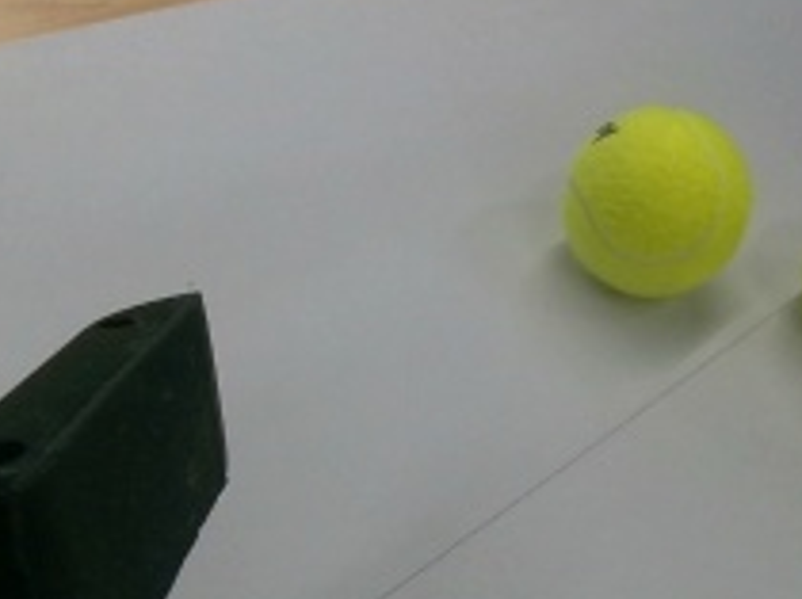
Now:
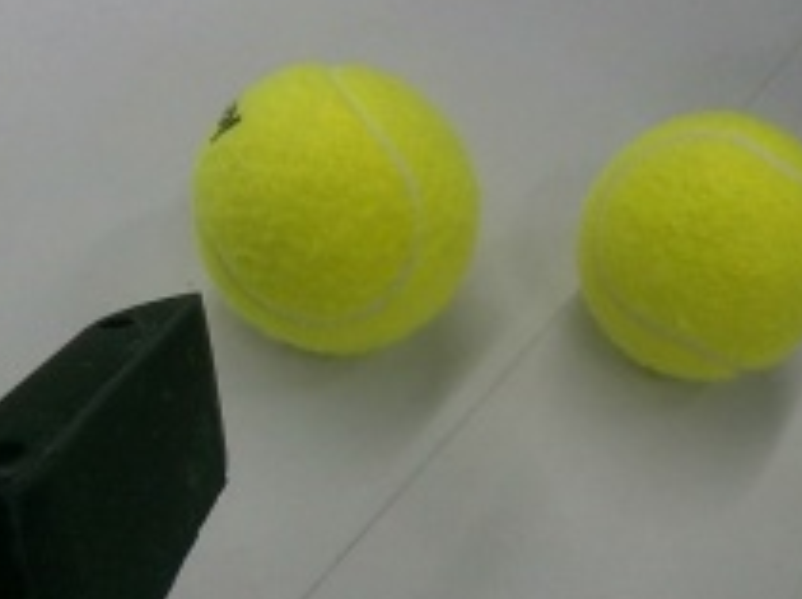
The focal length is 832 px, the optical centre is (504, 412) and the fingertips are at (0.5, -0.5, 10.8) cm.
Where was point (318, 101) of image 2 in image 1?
[670, 123]
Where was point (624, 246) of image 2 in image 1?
out of view
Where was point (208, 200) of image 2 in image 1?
[590, 175]
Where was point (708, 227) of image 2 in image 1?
out of view
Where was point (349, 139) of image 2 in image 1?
[688, 145]
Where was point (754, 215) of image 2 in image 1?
out of view
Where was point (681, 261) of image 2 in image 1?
out of view
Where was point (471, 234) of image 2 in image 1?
[744, 226]
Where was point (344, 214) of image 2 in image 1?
[680, 188]
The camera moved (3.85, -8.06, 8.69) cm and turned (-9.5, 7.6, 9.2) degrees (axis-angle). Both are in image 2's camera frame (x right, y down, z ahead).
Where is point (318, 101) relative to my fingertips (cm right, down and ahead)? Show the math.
Same point in image 1: (670, 123)
Lens distortion: small
Without the rotation = (670, 123) rotated by (9.5, -7.6, -9.2) degrees = (504, -53)
Parallax in x = 504 - 318 = 186 px
Pixels from centre = 504 - 504 = 0 px
Depth = (focal length · move right - pixels from centre · move ahead) / parallax = (832 · 3.85 - 0 · 8.69) / 186 = (3203.2 - 0) / 186 = 3203.2 / 186 = 17.2 cm
Right of the camera = (x - centre x) · depth / focal length = (318 - 504) · 17.2 / 832 = -3.8 cm
Down from the camera = (y - centre y) · depth / focal length = (101 - 412) · 17.2 / 832 = -6.4 cm
From the fingertips = (right, down, depth) - fingertips = (-3.8, -6.4, 17.2) - (0.5, -0.5, 10.8) = (-4.3, -5.9, 6.4) cm
Between the fingers? no
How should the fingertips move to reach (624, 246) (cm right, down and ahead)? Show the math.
Same point in image 1: out of view, so can't triangulate
Depth by eye ≈ 19.2 cm
Right of the camera = (x - centre x) · depth / focal length = (624 - 504) · 19.2 / 832 = 2.8 cm
Down from the camera = (y - centre y) · depth / focal length = (246 - 412) · 19.2 / 832 = -3.8 cm
From the fingertips = (right, down, depth) - fingertips = (2.8, -3.8, 19.2) - (0.5, -0.5, 10.8) = (2.3, -3.3, 8.4) cm
Between the fingers? no
